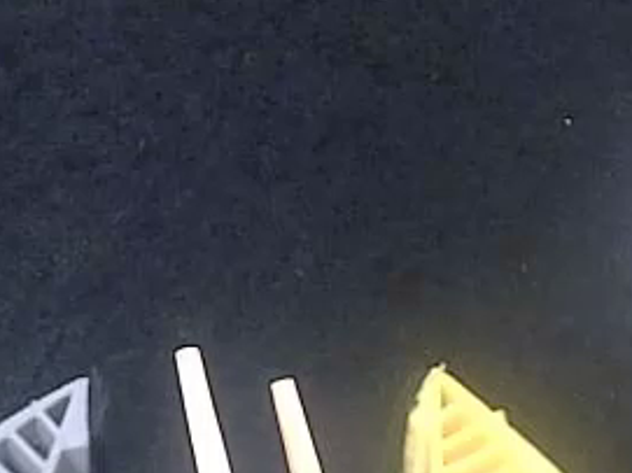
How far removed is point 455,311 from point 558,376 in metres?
0.02

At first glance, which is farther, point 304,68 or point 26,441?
point 304,68

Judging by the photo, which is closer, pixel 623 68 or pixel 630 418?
pixel 630 418

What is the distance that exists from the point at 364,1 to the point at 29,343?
113mm

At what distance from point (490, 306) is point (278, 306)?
0.142 ft

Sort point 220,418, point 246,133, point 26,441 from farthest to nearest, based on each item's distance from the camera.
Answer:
point 246,133 → point 220,418 → point 26,441

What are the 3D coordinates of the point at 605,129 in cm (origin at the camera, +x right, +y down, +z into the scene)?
(6.4, -2.4, 24.4)

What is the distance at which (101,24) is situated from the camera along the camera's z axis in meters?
0.23

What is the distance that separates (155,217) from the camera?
20.9 cm

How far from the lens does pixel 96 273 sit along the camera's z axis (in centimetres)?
20.0

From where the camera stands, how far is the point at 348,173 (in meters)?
0.22

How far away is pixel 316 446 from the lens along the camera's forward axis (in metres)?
0.19

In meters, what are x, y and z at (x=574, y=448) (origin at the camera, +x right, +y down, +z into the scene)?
(0.049, 0.040, 0.205)

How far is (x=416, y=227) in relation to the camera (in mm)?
221

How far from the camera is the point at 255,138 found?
22.3 centimetres

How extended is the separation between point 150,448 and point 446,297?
2.65 inches

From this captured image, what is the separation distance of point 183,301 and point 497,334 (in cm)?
6.3

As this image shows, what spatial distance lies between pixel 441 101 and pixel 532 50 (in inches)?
1.12

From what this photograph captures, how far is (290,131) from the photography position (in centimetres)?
22.5

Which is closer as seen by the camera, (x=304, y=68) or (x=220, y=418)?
(x=220, y=418)

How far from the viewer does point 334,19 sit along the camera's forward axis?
242 mm

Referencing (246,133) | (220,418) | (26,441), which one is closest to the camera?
(26,441)

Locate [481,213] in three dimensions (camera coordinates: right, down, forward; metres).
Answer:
(0.034, -0.005, 0.226)
